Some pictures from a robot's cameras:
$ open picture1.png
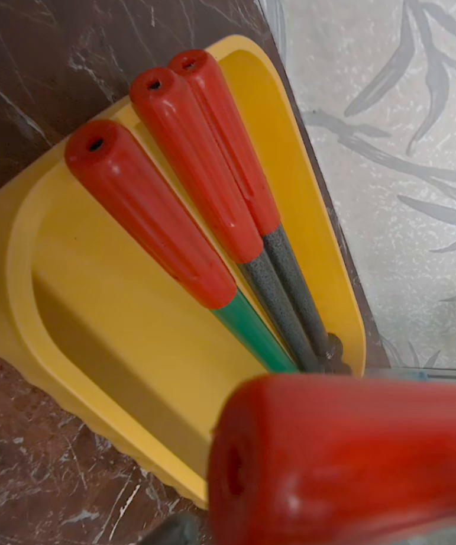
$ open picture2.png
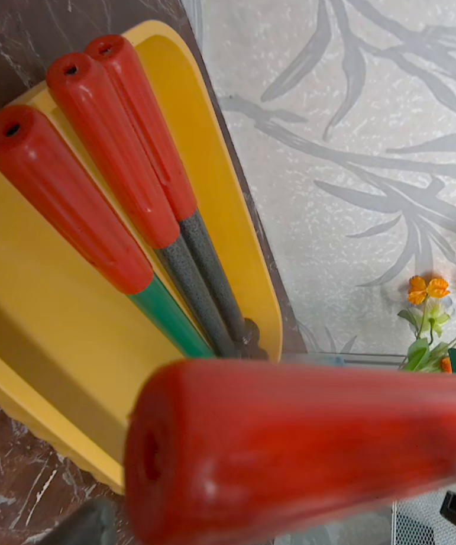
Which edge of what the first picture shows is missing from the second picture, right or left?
Left.

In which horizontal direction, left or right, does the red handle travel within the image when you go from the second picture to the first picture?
Right.

